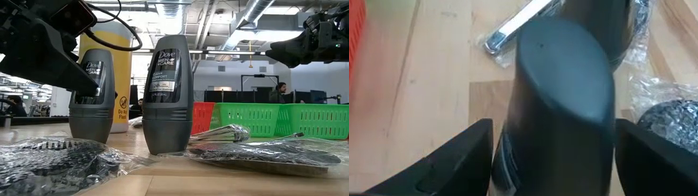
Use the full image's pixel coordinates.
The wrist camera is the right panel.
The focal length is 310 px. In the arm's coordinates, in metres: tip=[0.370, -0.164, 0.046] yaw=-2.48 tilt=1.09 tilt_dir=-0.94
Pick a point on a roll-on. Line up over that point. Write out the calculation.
Roll-on: pixel (558, 132)
Where the gripper would land: (558, 132)
Gap right in the picture ≈ -0.006 m
Gap up in the picture ≈ -0.024 m
Picture right, in the arm's axes = (cos(yaw), sin(yaw)) = (cos(-2.48), sin(-2.48)) = (-0.789, -0.614)
Picture up, in the arm's axes = (-sin(yaw), cos(yaw)) = (0.614, -0.789)
Move = gap right × picture right + gap up × picture up = -0.006 × (-0.789, -0.614) + (-0.024) × (0.614, -0.789) = (-0.010, 0.023) m
Goal = tip + move = (0.370, -0.164) + (-0.010, 0.023) = (0.360, -0.141) m
Length of the move = √((-0.010)² + 0.023²) = 0.025 m
Lined up already (within 0.02 m)? 0.025 ≥ 0.02, so no
